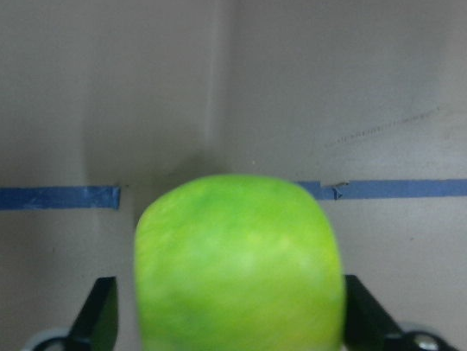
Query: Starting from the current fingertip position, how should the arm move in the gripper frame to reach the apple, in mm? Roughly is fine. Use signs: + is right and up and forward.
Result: [4, 14, -15]
